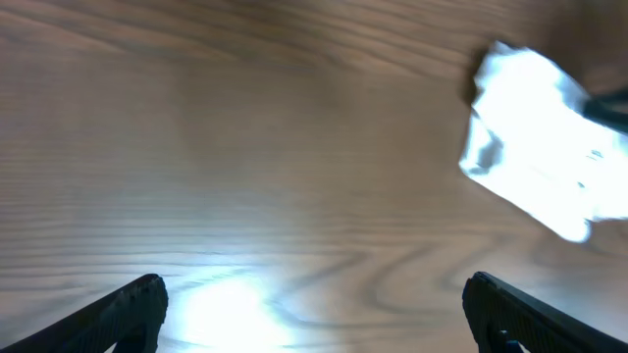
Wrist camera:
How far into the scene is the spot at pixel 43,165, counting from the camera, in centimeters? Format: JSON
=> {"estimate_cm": 23.0}
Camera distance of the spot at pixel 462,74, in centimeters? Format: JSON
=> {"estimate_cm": 34.8}
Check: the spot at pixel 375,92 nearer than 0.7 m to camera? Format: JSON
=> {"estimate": true}
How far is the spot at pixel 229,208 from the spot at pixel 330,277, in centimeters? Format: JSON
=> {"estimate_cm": 11.8}
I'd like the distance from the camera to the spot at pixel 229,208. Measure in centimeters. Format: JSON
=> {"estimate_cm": 27.4}
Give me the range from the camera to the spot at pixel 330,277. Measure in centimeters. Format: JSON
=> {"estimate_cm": 30.9}
